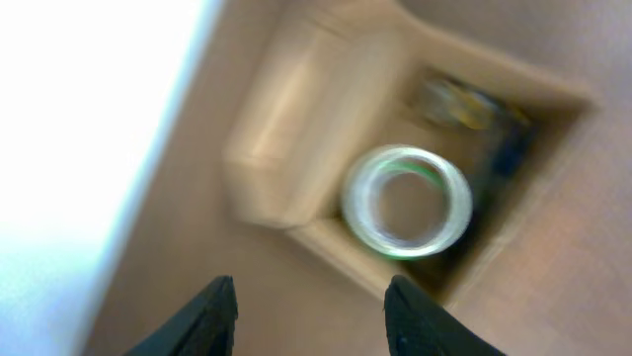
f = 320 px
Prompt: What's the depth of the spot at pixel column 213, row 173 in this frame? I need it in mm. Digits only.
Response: 423

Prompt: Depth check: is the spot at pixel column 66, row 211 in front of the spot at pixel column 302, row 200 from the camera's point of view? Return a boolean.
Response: False

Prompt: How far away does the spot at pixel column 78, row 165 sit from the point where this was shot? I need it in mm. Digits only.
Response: 411

